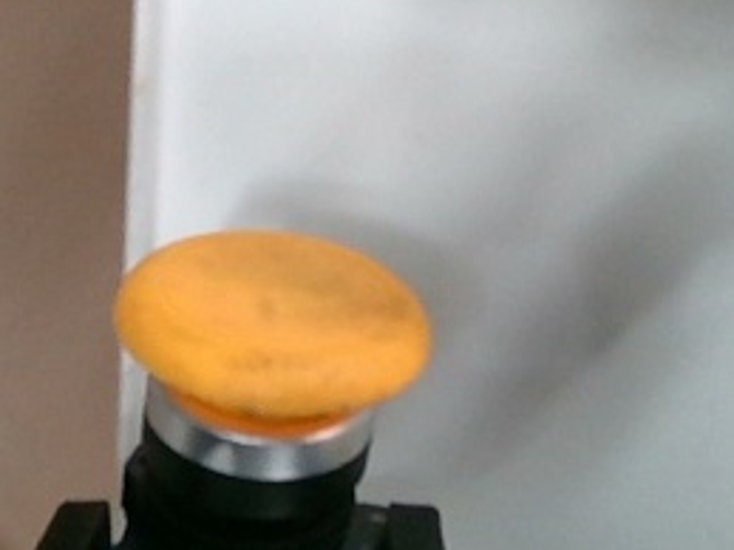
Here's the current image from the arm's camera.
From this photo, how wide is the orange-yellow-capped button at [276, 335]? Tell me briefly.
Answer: 1.5 inches
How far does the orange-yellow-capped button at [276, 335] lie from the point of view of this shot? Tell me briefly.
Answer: 5.2 inches from the camera.
